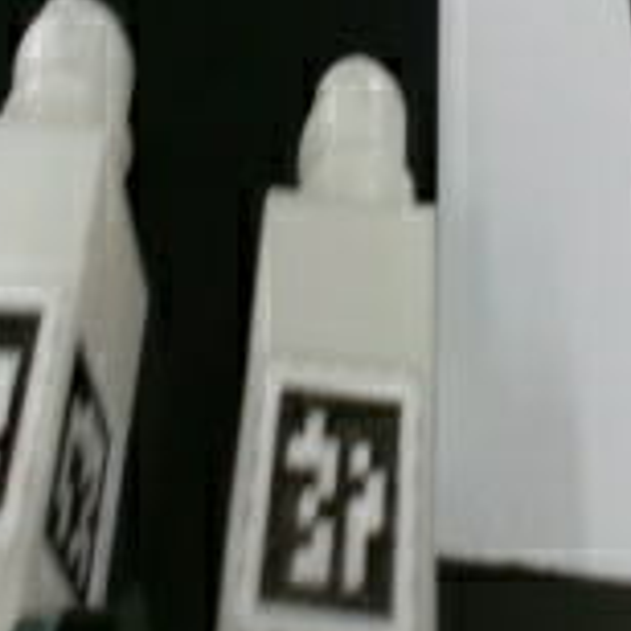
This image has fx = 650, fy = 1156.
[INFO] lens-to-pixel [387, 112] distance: 13 centimeters
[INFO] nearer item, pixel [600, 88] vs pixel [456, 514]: pixel [456, 514]
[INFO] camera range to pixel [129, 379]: 14 centimeters
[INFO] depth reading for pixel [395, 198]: 12 centimeters
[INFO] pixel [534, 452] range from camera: 13 centimeters
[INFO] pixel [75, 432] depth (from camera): 11 centimeters
